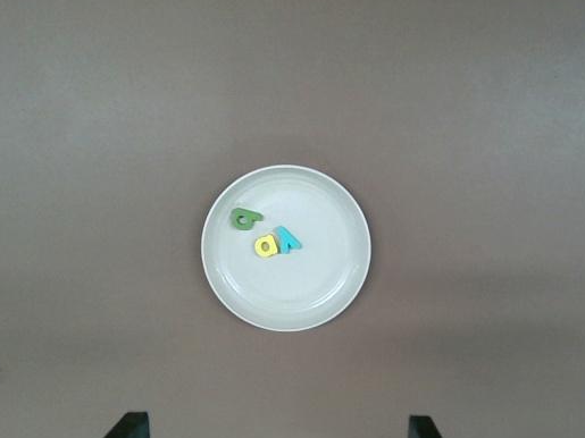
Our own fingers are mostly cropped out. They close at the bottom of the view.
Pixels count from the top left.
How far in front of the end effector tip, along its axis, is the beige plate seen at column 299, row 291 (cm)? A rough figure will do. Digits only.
38
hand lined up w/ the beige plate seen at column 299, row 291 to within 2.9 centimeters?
Yes.
